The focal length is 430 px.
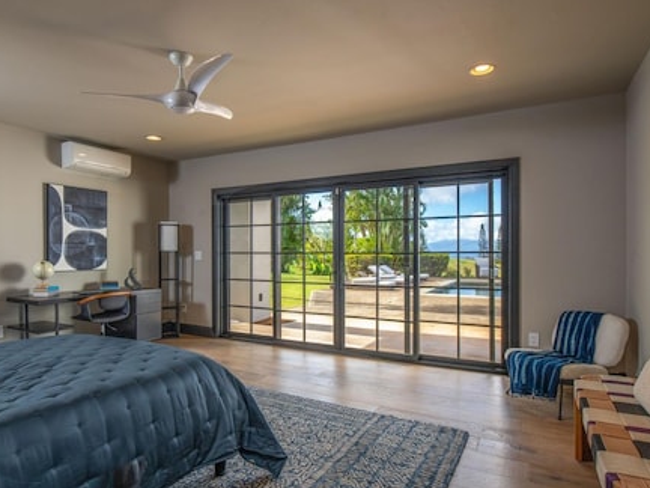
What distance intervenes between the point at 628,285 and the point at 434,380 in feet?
5.87

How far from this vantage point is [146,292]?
17.6ft

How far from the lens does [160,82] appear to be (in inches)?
131

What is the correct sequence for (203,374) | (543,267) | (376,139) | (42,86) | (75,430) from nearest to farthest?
(75,430) < (203,374) < (42,86) < (543,267) < (376,139)

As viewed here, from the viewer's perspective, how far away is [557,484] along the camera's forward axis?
2269 millimetres

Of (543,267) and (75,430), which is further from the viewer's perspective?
(543,267)

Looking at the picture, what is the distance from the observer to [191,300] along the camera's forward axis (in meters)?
6.11

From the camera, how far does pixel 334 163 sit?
512cm

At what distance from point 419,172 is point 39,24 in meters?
3.47

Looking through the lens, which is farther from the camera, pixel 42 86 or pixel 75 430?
pixel 42 86

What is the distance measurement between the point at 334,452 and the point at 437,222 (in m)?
2.75

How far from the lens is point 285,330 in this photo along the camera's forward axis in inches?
217

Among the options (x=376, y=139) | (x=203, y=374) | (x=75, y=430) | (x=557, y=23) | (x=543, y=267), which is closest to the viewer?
(x=75, y=430)

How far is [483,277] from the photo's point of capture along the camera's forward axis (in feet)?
14.4

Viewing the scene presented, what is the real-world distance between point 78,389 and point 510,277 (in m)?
3.79

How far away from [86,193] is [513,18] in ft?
15.6

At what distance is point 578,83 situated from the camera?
12.0 feet

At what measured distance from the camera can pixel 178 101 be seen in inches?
112

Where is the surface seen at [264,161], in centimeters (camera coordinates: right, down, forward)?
(-81, -106, 559)

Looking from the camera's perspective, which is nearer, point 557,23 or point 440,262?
point 557,23

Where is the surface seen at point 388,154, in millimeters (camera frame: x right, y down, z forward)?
(680, -972, 4823)

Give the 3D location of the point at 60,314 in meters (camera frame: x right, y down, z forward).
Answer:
(-3.08, 0.82, 4.74)

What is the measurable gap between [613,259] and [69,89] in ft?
15.8
